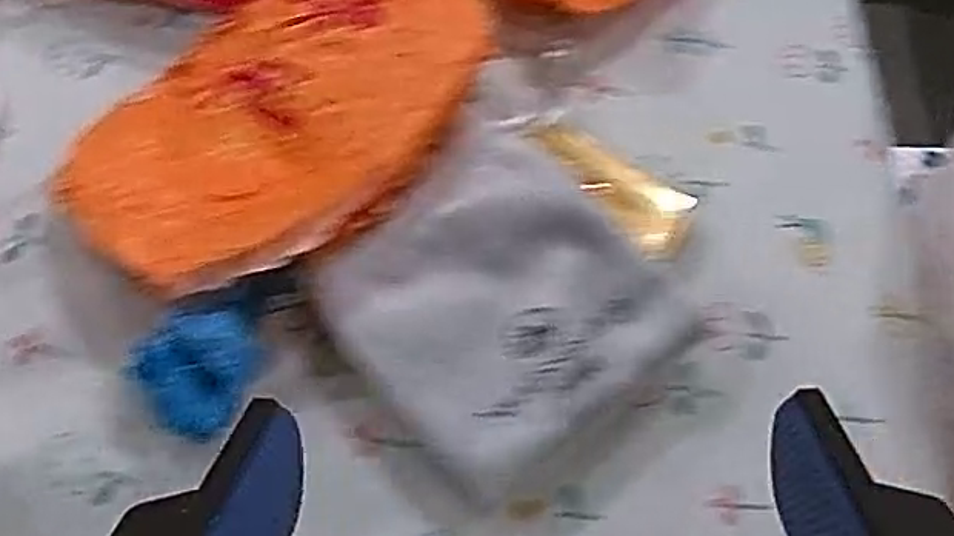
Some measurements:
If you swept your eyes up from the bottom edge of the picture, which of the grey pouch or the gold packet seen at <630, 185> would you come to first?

the grey pouch

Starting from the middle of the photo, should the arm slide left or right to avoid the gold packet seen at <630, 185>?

left

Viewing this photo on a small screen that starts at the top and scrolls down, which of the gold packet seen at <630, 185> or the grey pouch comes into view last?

the grey pouch

